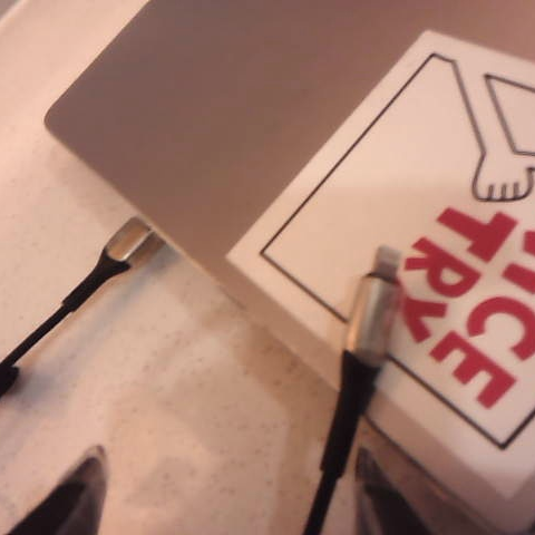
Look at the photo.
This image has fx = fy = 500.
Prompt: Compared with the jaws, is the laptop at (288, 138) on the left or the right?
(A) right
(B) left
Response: (A)

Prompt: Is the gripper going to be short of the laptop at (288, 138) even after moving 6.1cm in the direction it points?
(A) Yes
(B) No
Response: (A)

